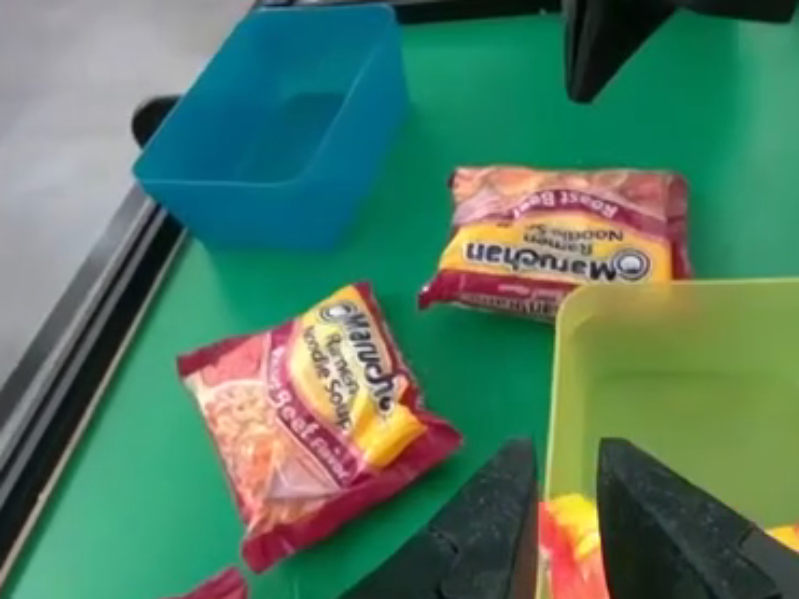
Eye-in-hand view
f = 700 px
Input: need width of the blue bin at pixel column 265, row 154
Output: 8.0 in.
